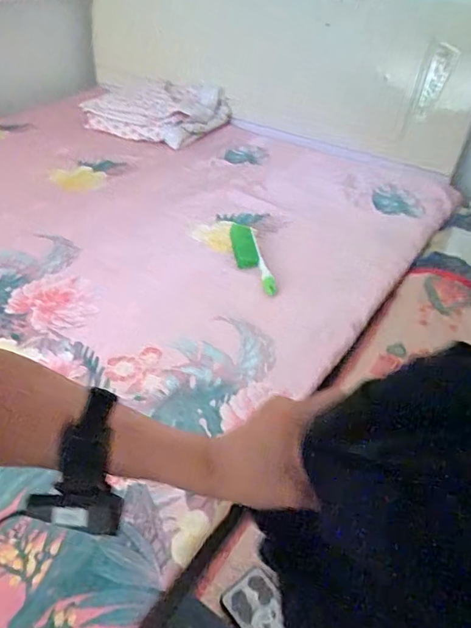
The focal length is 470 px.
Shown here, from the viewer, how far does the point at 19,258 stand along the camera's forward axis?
124.7 cm

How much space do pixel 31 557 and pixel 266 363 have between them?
0.534 meters

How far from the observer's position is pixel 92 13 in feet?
7.152

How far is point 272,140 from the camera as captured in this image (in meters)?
1.776

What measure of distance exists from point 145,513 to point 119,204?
3.816 feet

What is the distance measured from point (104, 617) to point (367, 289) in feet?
3.109

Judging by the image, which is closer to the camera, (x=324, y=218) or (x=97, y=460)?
(x=97, y=460)

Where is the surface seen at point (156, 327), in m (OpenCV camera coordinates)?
(-0.194, 0.033, 1.142)

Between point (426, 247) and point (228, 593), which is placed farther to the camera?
point (426, 247)

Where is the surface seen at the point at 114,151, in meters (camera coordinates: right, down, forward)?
(-0.471, -0.633, 1.827)

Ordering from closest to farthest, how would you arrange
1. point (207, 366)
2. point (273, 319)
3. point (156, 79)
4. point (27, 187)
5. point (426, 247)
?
point (207, 366), point (273, 319), point (426, 247), point (27, 187), point (156, 79)

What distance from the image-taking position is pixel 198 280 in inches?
51.98

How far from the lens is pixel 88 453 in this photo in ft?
1.214

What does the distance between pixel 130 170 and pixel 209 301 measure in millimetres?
761

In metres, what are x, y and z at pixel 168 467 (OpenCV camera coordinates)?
(-0.054, 0.122, 0.373)

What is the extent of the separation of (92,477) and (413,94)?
1.889m

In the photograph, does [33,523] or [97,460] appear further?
[33,523]

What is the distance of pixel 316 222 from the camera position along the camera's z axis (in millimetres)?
1510

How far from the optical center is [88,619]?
0.607 m

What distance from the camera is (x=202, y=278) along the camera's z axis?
1324 mm

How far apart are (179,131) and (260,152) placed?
32.0 cm

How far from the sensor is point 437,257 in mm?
1388

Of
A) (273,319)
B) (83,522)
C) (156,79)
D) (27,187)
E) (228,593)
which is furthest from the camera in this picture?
(156,79)
